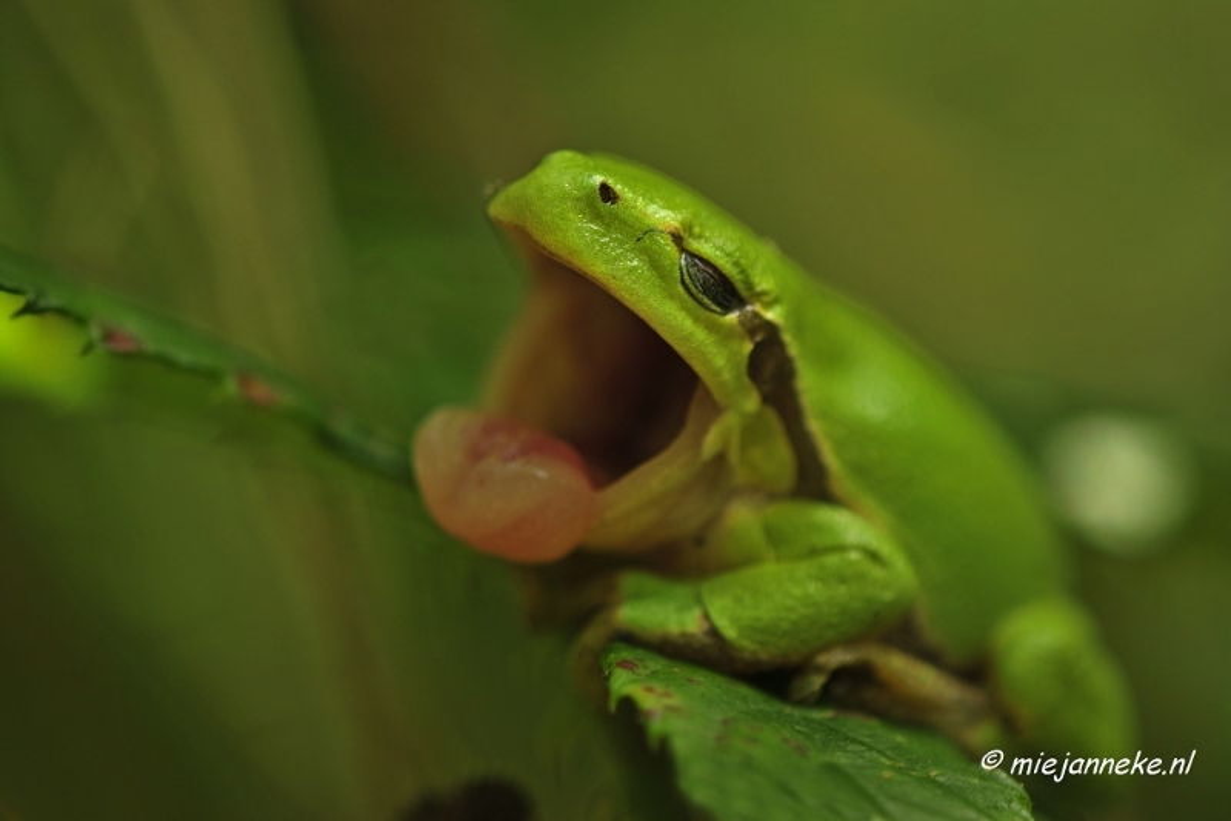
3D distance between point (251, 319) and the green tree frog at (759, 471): 1.4 inches
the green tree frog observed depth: 2.6 inches
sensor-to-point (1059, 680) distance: 2.7 inches
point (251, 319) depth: 3.3 inches
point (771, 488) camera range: 2.6 inches
